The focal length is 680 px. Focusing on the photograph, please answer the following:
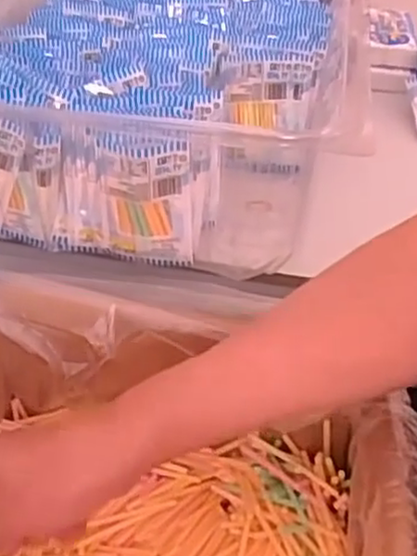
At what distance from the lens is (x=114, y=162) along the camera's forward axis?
43.5cm

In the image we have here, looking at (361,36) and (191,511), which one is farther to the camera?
(361,36)

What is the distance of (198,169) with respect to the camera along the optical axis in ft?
1.532

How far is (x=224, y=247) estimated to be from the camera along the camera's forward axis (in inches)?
20.56

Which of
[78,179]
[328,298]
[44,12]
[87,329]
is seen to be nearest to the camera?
[328,298]

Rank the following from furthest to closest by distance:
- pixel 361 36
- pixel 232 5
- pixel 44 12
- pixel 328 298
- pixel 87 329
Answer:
1. pixel 361 36
2. pixel 232 5
3. pixel 44 12
4. pixel 87 329
5. pixel 328 298

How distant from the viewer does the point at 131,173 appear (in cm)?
43.4

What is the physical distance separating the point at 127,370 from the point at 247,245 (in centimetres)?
14.3

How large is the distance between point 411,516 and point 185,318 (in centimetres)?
16.0

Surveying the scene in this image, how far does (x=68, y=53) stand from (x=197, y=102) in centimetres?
13.9

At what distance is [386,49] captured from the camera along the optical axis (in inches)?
29.31

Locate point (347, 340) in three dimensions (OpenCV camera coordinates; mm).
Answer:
(67, 29, 344)

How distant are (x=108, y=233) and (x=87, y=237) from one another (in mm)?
19

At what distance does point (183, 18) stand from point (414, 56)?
10.91 inches

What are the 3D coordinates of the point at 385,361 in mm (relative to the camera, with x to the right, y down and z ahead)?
(85, 39, 348)

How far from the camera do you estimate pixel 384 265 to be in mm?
342

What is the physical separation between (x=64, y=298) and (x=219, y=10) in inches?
14.54

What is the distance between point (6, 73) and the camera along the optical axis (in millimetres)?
467

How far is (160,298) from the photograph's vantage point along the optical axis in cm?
44.8

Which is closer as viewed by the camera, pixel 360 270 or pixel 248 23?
pixel 360 270

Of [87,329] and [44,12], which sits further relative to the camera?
[44,12]

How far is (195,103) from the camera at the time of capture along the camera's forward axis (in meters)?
0.513

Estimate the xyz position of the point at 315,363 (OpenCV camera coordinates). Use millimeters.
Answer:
(52, 41, 348)
